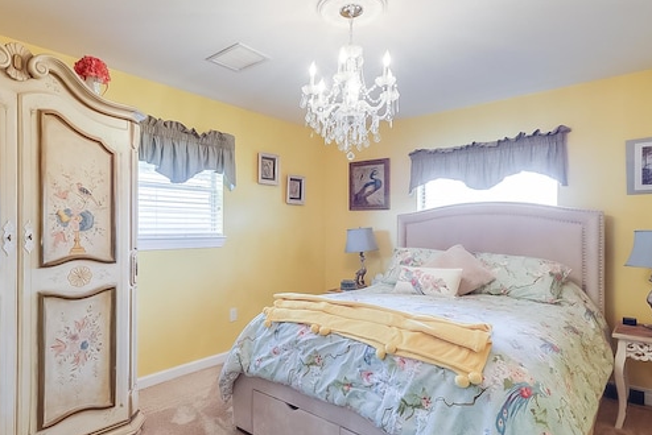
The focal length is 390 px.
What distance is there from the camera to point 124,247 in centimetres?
210

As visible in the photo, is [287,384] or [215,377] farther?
[215,377]

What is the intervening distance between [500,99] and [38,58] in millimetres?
3318

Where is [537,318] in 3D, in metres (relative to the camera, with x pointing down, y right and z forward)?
(0.56, 1.15, 2.19)

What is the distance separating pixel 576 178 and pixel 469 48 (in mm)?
1439

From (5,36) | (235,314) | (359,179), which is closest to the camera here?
(5,36)

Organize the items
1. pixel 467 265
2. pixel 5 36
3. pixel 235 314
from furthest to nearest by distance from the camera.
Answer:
pixel 235 314 > pixel 467 265 > pixel 5 36

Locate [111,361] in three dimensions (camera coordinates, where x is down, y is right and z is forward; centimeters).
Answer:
(79, -118, 200)

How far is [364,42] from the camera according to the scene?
2.40 metres

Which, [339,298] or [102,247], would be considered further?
[339,298]

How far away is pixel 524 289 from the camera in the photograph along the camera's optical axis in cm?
276

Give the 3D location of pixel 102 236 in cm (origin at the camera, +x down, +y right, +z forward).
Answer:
(10, -121, 200)

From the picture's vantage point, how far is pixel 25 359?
1.69m

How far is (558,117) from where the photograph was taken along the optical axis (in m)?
3.24

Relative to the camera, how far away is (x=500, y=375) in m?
1.44

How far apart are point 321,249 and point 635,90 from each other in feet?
9.75

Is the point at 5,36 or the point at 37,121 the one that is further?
the point at 5,36

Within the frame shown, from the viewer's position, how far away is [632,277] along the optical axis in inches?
115

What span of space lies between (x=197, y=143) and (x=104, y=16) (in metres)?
1.23

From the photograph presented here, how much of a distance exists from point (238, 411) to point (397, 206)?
8.29 feet

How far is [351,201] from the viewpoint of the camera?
429 cm

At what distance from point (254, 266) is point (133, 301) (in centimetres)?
160

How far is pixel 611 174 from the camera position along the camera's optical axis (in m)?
3.04
